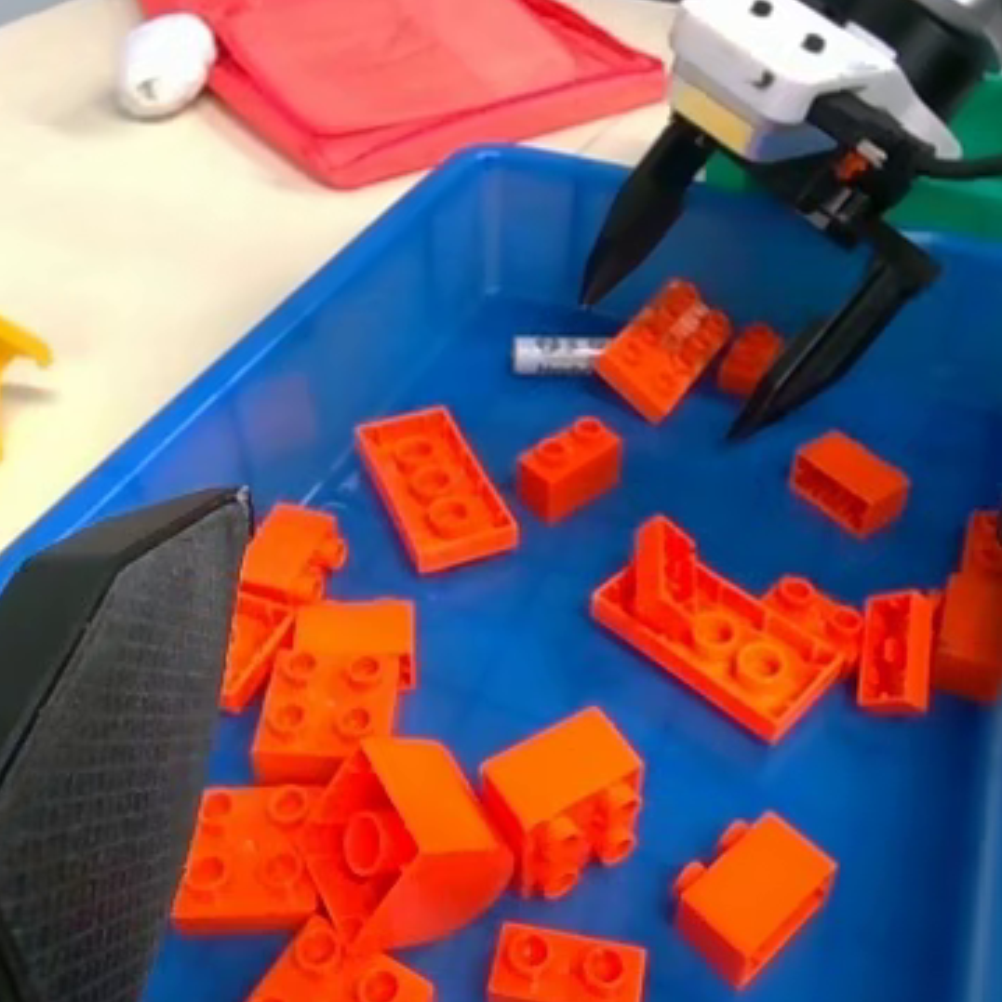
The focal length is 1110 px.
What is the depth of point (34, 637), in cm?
6.8
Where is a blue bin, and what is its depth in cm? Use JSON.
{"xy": [969, 969], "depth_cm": 22.7}
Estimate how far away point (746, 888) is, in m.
0.228
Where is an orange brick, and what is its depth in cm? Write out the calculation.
Location: (573, 981)
Endpoints: (492, 964), (639, 993)
Apparent size = √((639 - 492)² + (993 - 964)²) = 150 px
Physical size ≈ 3.0 cm
Distance from the camera = focal length × physical size / apparent size = 1110 × 3.0 / 150 = 22.2 cm
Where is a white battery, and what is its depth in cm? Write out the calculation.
Location: (542, 355)
Endpoints: (512, 355), (598, 355)
Apparent size = 598 - 512 = 86 px
Physical size ≈ 3.0 cm
Distance from the camera = focal length × physical size / apparent size = 1110 × 3.0 / 86 = 38.7 cm
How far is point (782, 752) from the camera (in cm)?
26.9
